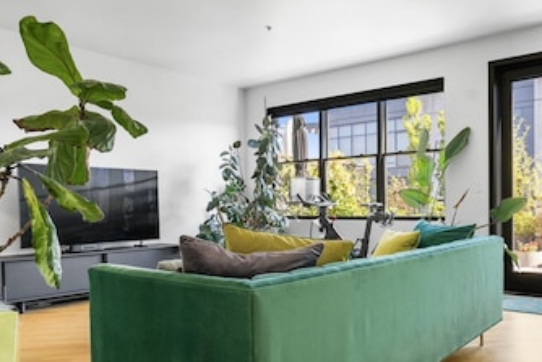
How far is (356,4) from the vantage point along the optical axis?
4085 mm

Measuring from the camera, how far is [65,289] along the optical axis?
196 inches

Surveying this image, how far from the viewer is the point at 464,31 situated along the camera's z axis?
4.60m

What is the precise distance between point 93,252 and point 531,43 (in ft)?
15.6

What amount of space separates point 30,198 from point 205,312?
1.81ft

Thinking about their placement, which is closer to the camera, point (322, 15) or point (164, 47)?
point (322, 15)

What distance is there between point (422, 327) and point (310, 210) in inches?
169

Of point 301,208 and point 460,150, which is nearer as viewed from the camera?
point 460,150

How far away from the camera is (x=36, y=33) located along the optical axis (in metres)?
1.42

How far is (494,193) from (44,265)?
4318mm

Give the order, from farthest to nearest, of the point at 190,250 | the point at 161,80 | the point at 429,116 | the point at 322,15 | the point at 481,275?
the point at 161,80, the point at 429,116, the point at 322,15, the point at 481,275, the point at 190,250

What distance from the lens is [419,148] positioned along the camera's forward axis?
15.7 feet

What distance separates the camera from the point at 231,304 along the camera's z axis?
143cm

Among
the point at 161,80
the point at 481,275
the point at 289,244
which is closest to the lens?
the point at 289,244

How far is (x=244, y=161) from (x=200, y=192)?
2.69ft

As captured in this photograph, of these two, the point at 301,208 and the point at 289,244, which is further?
the point at 301,208

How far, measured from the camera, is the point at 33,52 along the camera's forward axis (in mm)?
1476

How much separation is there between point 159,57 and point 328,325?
4.87 meters

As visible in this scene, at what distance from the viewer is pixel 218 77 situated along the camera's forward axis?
6.69 metres

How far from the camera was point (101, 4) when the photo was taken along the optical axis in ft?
14.5

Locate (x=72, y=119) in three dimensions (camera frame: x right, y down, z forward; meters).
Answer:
(-0.57, -0.18, 1.60)

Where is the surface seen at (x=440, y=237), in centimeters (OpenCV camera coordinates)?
(98, 33, 265)

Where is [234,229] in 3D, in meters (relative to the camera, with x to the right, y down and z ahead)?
(-0.15, 0.23, 2.25)
